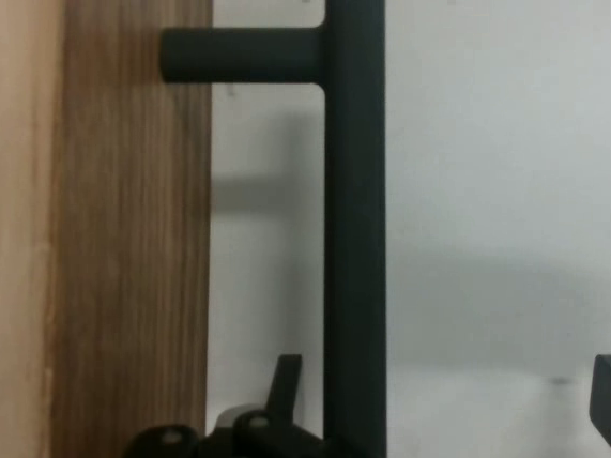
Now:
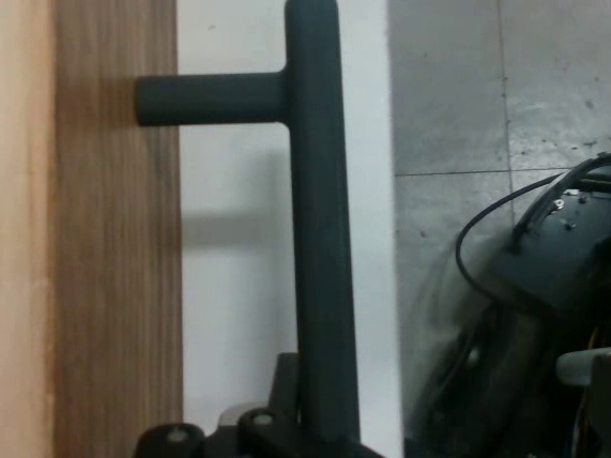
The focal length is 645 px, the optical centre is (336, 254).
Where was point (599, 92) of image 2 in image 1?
out of view
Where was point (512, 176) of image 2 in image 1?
out of view
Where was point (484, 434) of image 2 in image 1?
out of view
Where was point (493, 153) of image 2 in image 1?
out of view
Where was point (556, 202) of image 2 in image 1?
out of view
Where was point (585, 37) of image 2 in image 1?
out of view
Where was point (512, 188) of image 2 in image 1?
out of view
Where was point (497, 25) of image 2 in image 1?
out of view
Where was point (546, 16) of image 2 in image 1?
out of view
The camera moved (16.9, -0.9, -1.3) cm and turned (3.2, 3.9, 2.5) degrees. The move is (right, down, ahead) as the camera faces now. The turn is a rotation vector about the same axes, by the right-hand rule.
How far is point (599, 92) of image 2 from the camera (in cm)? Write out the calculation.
Match in image 1: out of view, so can't triangulate
Estimated depth: about 83.7 cm
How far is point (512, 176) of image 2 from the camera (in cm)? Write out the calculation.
Match in image 1: out of view, so can't triangulate
Estimated depth: about 82.1 cm
